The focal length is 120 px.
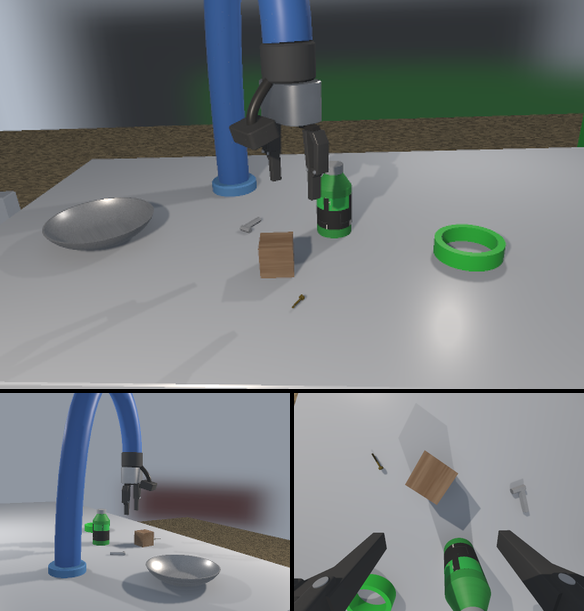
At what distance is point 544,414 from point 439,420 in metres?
0.143

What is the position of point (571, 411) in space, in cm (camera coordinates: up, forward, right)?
(12.1, 15.6, 17.9)

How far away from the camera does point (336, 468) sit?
0.184m

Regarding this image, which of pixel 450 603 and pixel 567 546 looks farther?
pixel 567 546

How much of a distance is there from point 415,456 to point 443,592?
0.274 m

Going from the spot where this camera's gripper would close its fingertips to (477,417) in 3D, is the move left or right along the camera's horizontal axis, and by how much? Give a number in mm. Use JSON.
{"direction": "right", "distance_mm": 52}

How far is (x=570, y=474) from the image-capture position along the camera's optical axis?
6.96 inches

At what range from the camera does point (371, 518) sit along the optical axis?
205mm

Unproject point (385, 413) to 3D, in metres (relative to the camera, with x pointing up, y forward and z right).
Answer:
(0.124, 0.163, -0.075)

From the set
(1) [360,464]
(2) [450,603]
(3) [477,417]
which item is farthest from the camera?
(1) [360,464]

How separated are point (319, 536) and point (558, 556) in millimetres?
449

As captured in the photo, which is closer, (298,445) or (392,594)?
(298,445)

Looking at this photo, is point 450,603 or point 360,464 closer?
point 450,603

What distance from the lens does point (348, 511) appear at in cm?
20.3

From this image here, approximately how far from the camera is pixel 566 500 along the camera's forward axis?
187 mm

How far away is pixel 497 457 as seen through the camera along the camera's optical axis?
0.173 m

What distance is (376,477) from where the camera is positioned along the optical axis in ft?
0.611

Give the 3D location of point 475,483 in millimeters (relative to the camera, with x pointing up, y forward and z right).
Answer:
(29, 185, 58)

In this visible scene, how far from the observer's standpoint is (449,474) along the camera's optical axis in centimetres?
13.6

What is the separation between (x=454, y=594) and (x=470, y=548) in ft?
0.238

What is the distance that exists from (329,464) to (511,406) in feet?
0.924

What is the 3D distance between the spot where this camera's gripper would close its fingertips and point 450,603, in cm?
9.9

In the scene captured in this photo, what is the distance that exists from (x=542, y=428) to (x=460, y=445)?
0.115m

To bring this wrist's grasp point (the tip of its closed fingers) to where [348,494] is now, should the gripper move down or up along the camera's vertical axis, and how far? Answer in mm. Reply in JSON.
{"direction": "up", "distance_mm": 41}

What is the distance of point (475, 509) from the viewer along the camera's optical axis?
195 mm

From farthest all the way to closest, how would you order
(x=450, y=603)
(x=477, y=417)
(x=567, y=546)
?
(x=567, y=546) > (x=477, y=417) > (x=450, y=603)

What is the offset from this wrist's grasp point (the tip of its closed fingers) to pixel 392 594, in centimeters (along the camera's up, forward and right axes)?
(-15.8, 14.6, -9.6)
